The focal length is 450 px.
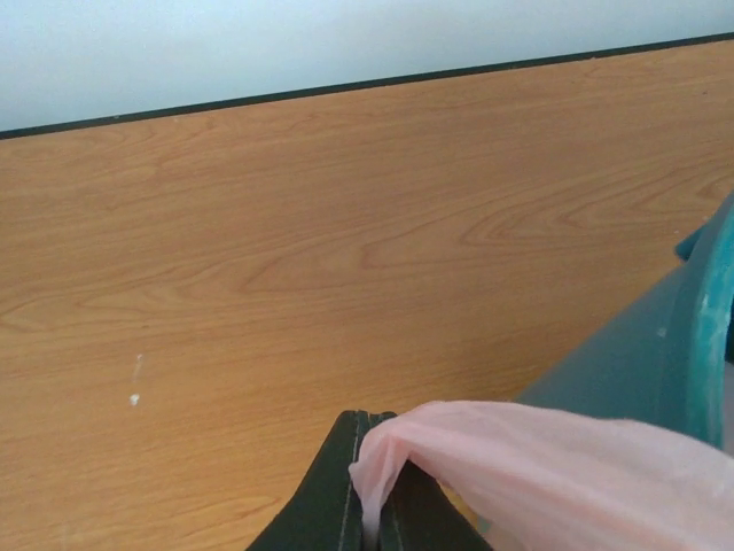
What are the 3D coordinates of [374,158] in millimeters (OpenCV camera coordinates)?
(11, -115, 440)

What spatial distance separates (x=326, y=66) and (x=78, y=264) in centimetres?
31.2

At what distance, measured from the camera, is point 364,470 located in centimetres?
7.0

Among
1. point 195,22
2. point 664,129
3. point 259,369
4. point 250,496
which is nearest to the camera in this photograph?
point 250,496

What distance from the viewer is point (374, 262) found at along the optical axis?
393 mm

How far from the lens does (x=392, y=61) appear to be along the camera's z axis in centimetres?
48.6

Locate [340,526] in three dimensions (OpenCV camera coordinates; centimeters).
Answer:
(-0.3, 3.3, 5.9)

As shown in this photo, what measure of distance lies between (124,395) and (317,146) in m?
0.280

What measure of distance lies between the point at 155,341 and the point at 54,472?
113 millimetres

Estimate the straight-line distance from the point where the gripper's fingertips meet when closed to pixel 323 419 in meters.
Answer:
0.256

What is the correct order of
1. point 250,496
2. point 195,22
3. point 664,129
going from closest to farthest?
point 250,496 → point 195,22 → point 664,129

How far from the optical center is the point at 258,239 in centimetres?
40.2

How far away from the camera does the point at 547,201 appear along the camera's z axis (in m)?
0.420

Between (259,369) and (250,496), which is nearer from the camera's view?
(250,496)

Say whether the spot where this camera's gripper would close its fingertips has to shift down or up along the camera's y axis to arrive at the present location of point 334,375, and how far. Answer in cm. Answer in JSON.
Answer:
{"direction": "down", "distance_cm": 4.3}

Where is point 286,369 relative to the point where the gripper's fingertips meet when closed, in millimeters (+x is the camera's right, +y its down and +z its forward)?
(-62, 38, 259)

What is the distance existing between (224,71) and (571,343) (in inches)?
16.56

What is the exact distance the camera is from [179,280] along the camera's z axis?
0.385 m

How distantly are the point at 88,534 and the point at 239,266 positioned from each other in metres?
0.220

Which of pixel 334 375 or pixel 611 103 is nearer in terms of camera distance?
pixel 334 375

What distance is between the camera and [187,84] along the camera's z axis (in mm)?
464

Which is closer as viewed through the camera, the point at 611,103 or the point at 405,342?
the point at 405,342

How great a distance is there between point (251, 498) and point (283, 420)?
0.057m

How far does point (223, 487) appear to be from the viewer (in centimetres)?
31.9

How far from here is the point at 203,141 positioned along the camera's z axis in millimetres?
448

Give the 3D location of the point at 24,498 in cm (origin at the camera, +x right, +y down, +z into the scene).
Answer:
(-24.0, 15.7, 31.5)

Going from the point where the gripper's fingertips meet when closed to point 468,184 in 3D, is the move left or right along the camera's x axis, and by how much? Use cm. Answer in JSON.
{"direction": "right", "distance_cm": 9.9}
